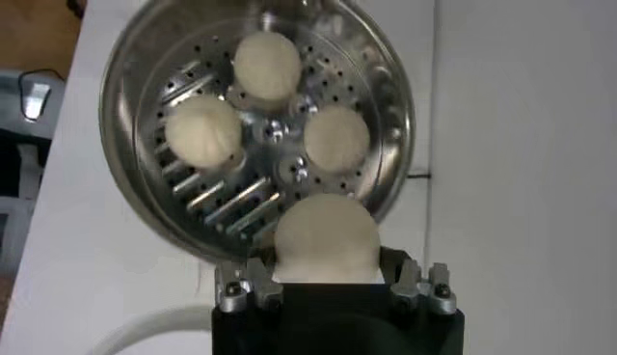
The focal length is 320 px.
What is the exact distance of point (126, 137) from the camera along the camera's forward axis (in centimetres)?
30.7

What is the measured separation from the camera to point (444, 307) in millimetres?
147

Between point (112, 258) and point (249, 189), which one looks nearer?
point (249, 189)

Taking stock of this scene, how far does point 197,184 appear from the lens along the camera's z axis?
0.349 m

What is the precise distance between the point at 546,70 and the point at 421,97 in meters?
0.231

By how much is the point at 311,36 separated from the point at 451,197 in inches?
12.52

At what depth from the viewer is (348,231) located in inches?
8.54

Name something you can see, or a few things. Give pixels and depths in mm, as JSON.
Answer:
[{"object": "perforated basket", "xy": [135, 88], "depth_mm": 327}]

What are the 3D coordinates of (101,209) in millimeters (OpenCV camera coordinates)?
(-301, 41, 454)

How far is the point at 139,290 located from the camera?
44.8 centimetres

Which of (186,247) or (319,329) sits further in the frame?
(186,247)

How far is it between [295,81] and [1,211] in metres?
0.986

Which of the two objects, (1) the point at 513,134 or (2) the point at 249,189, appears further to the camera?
(1) the point at 513,134

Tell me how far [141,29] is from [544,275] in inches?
18.36

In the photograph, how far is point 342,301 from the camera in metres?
0.153

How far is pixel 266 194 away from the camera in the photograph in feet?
1.193

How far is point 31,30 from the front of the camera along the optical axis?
1164mm

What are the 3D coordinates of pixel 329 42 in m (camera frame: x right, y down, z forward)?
(0.021, -0.172, 0.396)
